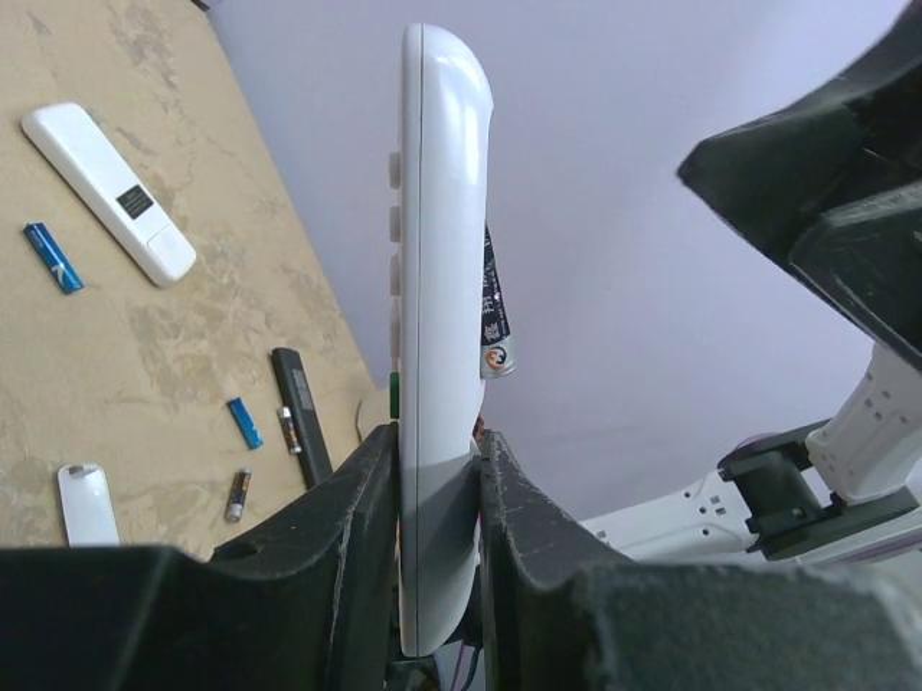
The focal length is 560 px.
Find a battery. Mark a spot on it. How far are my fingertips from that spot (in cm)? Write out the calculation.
Where the fingertips would meet: at (439, 442), depth: about 14.8 cm
Battery: at (43, 244), depth: about 32.5 cm
Forward = object depth - fingertip depth = 32.5 - 14.8 = 17.7 cm
Right of the fingertips: about -24.1 cm
Down from the fingertips: about -8.6 cm
Distance = sqrt(forward^2 + right^2 + down^2) = sqrt(17.7^2 + (-24.1)^2 + (-8.6)^2) = 31.1 cm
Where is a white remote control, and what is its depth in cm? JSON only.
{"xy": [62, 130], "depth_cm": 36.5}
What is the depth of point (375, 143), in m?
0.770
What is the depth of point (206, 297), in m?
0.472
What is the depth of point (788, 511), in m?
0.466
